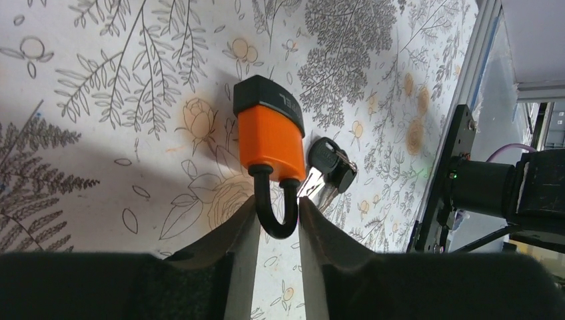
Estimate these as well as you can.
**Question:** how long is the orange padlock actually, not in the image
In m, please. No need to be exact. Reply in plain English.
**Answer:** Looks like 0.07 m.

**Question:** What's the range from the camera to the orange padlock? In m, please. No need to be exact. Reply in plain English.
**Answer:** The depth is 0.13 m.

